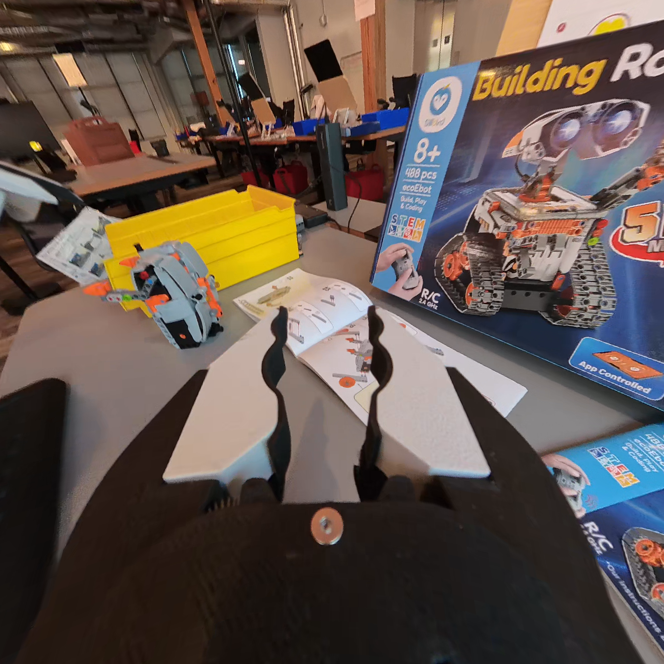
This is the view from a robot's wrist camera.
Query: How much distance separates the camera from the spot at pixel (108, 233) (cm)? Reply in plain English.
Result: Around 49.8 centimetres.
Query: How far does the camera sit from the spot at pixel (50, 558) (cm)? Reply in plain English.
Result: Estimated at 18.9 centimetres.
Query: For this image, is the camera closer to the spot at pixel (648, 132) or not, when compared with the spot at pixel (238, 285)?
Result: Yes.
Query: So how far away from us is the spot at pixel (224, 143) in this picture (cm)? Reply in plain English.
Result: 421.5 centimetres or so.
